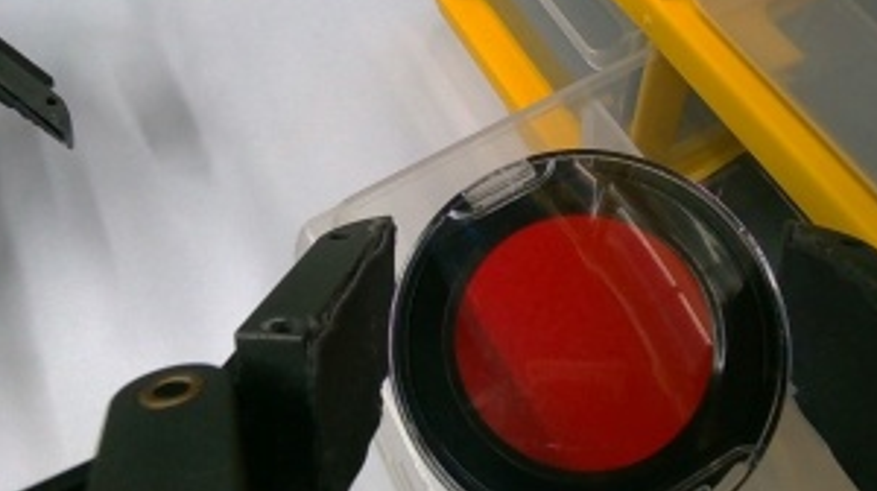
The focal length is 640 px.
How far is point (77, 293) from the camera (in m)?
0.244
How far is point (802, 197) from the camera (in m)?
0.131
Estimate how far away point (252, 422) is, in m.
0.064
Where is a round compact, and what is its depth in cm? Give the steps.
Pixel: (589, 352)
Edges: (393, 350), (787, 350)
Size in pixels = 787 - 393 = 394 px
Real size ≈ 5.1 cm
Depth = focal length * real size / size in pixels = 640 * 5.1 / 394 = 8.3 cm
